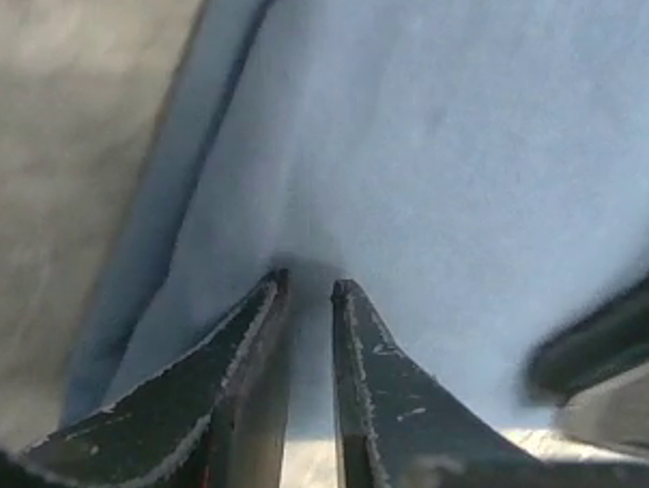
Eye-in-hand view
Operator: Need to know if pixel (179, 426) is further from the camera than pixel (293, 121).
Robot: no
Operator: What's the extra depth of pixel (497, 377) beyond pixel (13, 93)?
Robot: 0.097m
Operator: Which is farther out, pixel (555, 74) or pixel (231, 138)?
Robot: pixel (555, 74)
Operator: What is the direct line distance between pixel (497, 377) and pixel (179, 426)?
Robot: 0.136m
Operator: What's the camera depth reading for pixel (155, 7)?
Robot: 0.116m
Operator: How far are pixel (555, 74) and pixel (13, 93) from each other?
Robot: 0.113m
